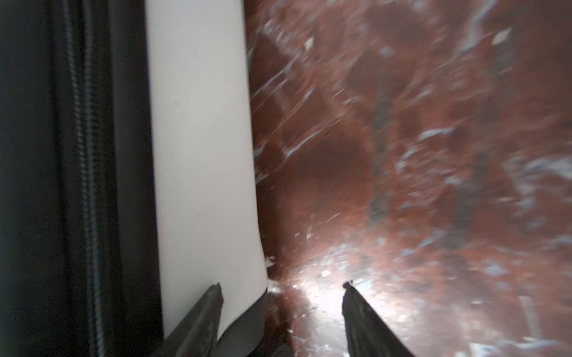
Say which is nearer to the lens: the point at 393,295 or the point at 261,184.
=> the point at 393,295
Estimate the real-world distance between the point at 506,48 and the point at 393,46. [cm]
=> about 5.0 cm
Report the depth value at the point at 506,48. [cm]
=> about 9.9 cm
